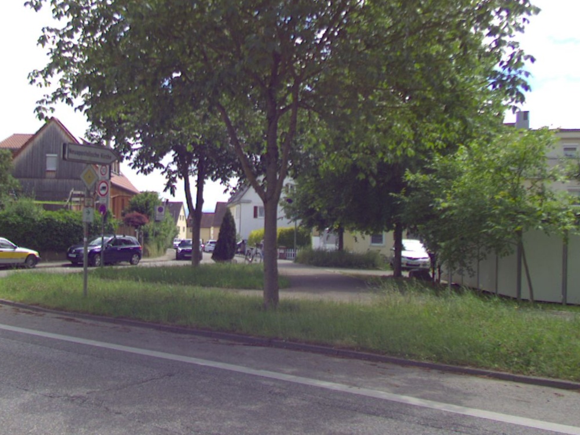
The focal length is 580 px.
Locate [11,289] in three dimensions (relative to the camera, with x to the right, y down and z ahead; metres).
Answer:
(-6.32, 1.62, 12.30)

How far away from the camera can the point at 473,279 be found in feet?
62.7

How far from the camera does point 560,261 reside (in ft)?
51.5

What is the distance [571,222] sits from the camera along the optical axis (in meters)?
13.6

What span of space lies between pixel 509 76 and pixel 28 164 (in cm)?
3379

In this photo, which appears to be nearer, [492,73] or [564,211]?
[492,73]

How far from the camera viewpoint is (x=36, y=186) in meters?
36.1

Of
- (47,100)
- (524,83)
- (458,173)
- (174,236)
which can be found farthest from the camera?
(174,236)

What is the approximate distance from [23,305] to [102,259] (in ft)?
52.6

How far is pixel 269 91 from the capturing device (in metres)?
10.2

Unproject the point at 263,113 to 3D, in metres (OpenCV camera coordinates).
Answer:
(-0.58, -2.16, 12.34)

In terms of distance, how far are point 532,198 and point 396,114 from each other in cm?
647

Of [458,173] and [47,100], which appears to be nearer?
[47,100]

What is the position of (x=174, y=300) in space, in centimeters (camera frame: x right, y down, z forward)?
(-230, 161, 1133)

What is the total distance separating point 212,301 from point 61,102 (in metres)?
5.36

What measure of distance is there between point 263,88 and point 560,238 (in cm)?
919

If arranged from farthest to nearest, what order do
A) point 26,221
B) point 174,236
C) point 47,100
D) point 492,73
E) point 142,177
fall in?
point 174,236 > point 26,221 > point 142,177 > point 47,100 > point 492,73

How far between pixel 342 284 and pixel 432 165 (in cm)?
458

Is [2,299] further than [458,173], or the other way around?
[458,173]

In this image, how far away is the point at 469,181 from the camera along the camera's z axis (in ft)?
52.9

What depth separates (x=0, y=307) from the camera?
36.6 feet

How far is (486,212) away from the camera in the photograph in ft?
47.7

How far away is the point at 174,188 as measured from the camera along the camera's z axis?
17.4 m
